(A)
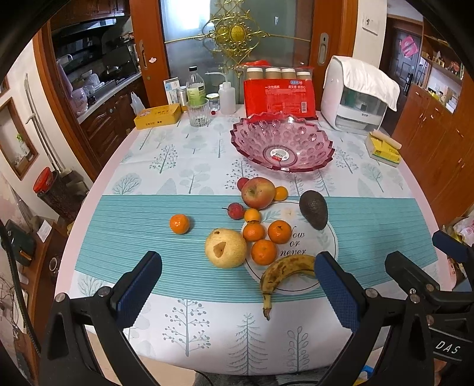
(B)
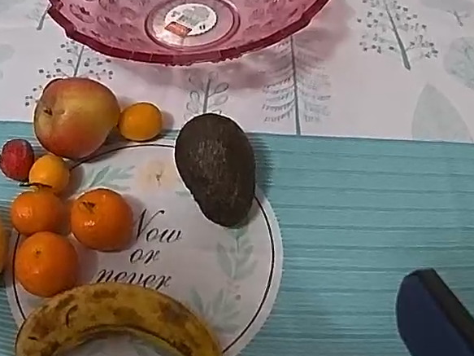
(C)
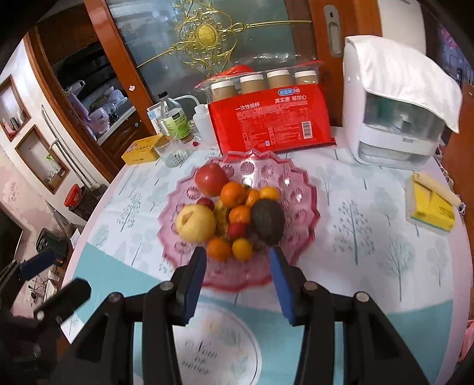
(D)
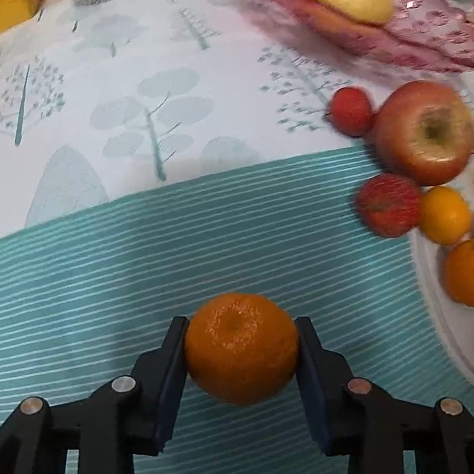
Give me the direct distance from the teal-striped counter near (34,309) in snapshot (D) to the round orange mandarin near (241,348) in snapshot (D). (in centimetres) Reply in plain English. The teal-striped counter near (34,309) in snapshot (D) and the round orange mandarin near (241,348) in snapshot (D) sit about 11.6 cm from each other.
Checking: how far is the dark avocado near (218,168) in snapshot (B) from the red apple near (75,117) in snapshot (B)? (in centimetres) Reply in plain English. The straight-line distance between the dark avocado near (218,168) in snapshot (B) and the red apple near (75,117) in snapshot (B) is 11.4 cm.
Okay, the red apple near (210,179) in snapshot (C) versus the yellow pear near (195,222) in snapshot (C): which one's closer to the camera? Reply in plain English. Of the red apple near (210,179) in snapshot (C) and the yellow pear near (195,222) in snapshot (C), the shallower in depth is the yellow pear.
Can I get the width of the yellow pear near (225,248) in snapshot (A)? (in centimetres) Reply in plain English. The breadth of the yellow pear near (225,248) in snapshot (A) is about 7.0 cm.
